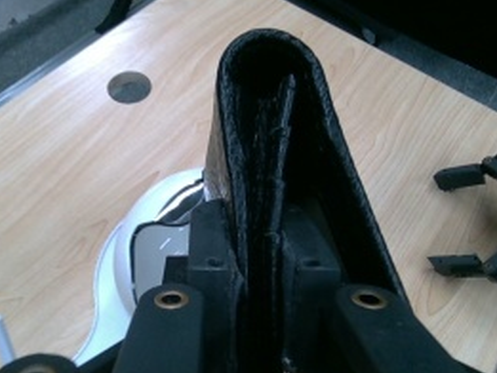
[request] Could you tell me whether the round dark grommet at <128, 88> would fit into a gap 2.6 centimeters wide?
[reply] no
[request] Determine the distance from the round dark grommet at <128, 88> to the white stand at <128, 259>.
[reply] 26.8 centimeters
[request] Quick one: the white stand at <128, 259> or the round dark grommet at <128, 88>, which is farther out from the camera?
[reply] the round dark grommet
